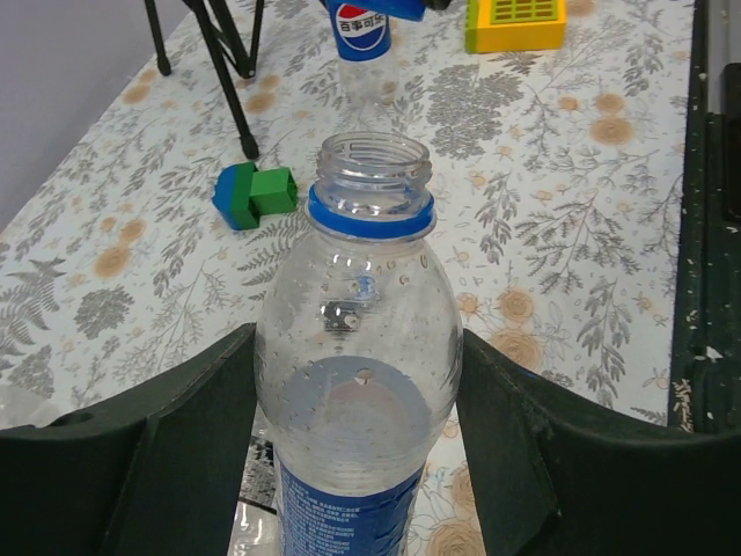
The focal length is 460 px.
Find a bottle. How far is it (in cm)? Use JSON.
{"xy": [361, 333], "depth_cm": 10.7}
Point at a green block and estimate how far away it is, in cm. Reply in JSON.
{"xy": [273, 194], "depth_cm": 44.5}
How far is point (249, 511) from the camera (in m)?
0.33
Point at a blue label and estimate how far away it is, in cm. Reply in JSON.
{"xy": [361, 29], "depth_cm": 44.0}
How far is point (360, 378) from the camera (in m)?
0.11
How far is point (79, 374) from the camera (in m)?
0.42
